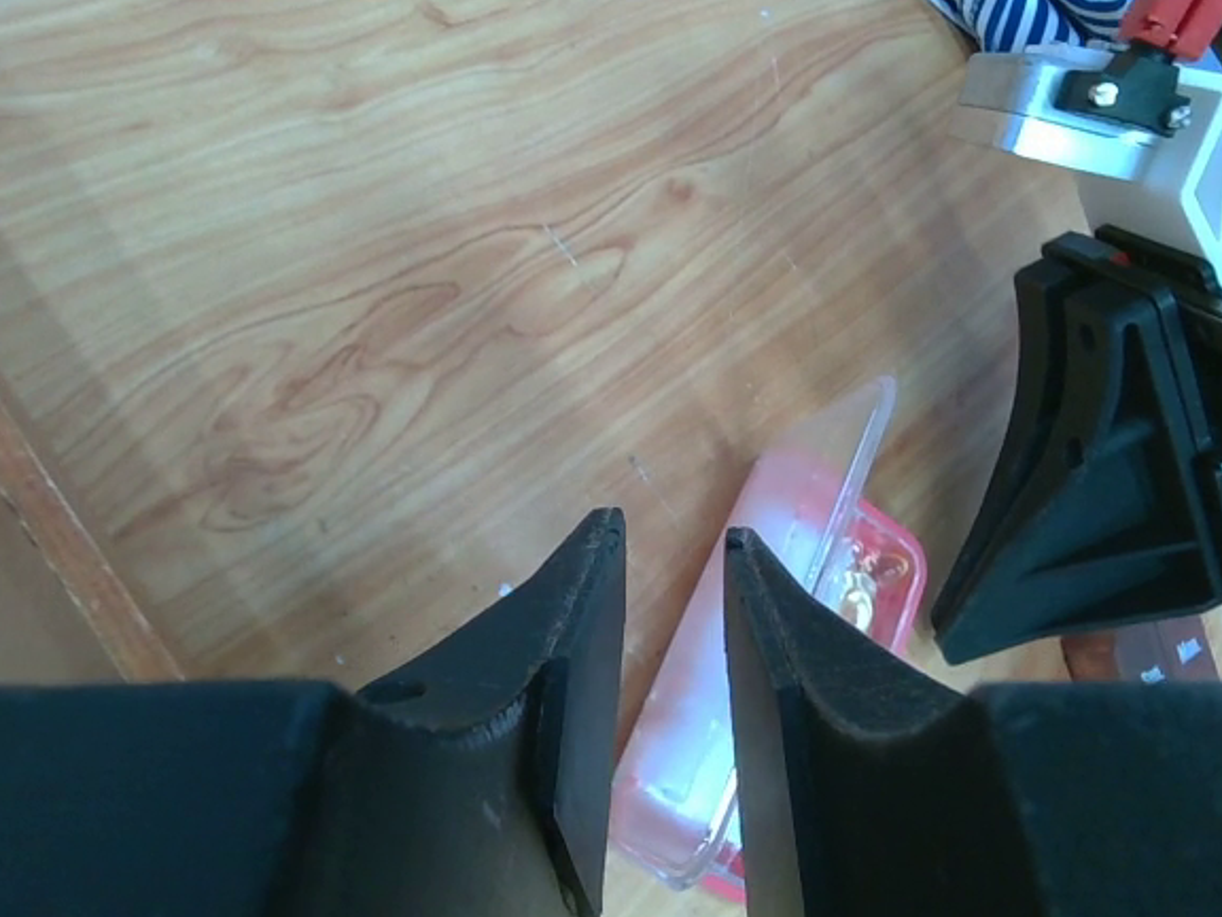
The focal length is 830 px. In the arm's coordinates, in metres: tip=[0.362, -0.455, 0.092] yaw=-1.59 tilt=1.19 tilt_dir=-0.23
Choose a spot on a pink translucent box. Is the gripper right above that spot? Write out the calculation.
Pink translucent box: at (675, 820)
Where the gripper would land: (531, 571)
Gap right in the picture ≈ 0.042 m
Gap up in the picture ≈ -0.061 m
Picture right, in the arm's axes = (cos(yaw), sin(yaw)) = (cos(-1.59), sin(-1.59)) = (-0.019, -1.000)
Picture up, in the arm's axes = (-sin(yaw), cos(yaw)) = (1.000, -0.019)
Move = gap right * picture right + gap up * picture up = 0.042 * (-0.019, -1.000) + (-0.061) * (1.000, -0.019) = (-0.062, -0.041) m
Target = tip + move = (0.362, -0.455) + (-0.062, -0.041) = (0.300, -0.496) m
Distance to move = sqrt((-0.062)^2 + (-0.041)^2) = 0.074 m
Lined up (within 0.02 m)? 0.074 >= 0.02, so no
